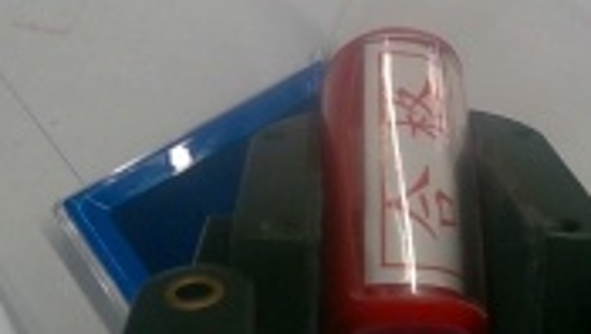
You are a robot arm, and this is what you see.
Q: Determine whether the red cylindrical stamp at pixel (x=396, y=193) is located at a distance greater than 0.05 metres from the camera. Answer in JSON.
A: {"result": true}
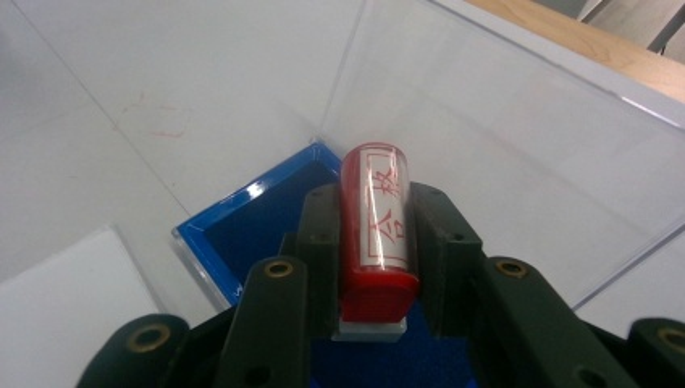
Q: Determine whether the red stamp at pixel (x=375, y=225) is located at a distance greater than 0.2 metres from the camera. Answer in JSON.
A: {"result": false}
